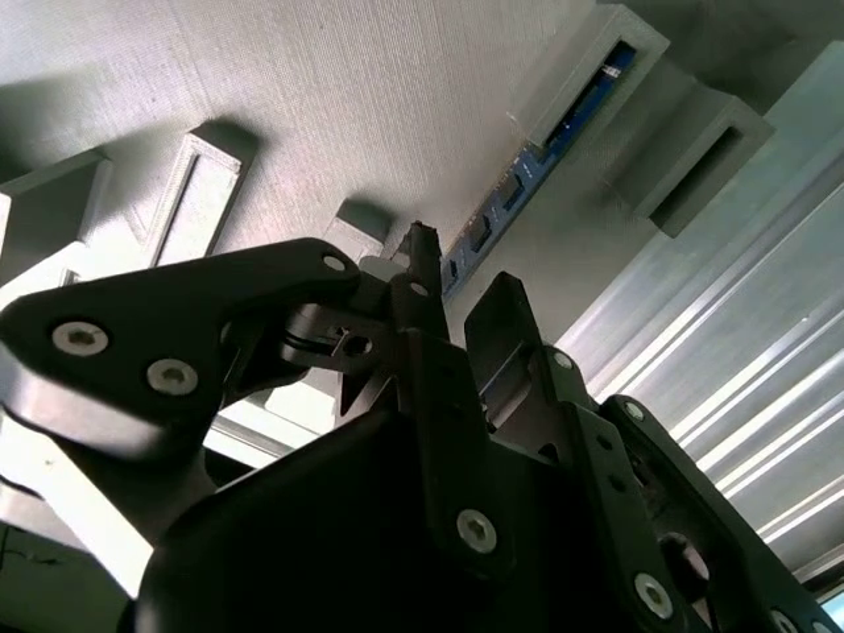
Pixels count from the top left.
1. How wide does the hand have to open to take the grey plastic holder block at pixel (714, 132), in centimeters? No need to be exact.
2 centimeters
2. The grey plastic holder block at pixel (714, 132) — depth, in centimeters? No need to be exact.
13 centimeters
